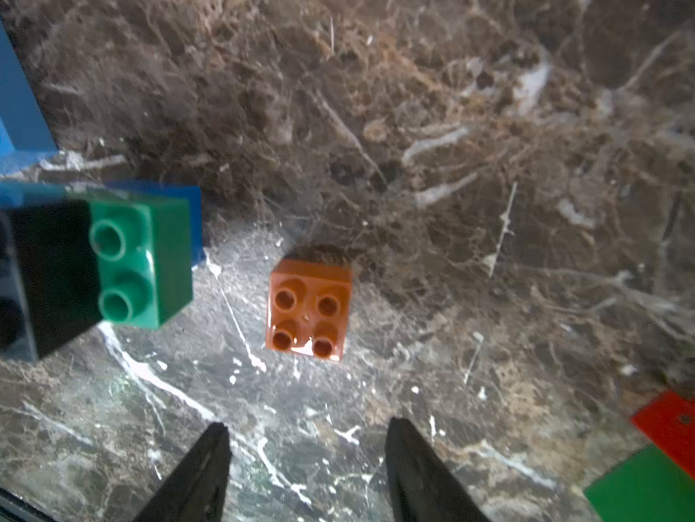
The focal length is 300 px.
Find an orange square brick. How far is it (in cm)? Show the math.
Position in the image: (306, 308)
Edges: (269, 304), (348, 314)
Size in the image = √((348 - 269)² + (314 - 304)²) = 80 px
Real size ≈ 3.1 cm
Depth = focal length · real size / size in the image = 300 · 3.1 / 80 = 11.6 cm
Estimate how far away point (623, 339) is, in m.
0.122
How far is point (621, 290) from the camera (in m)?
0.117
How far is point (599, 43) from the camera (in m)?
0.098
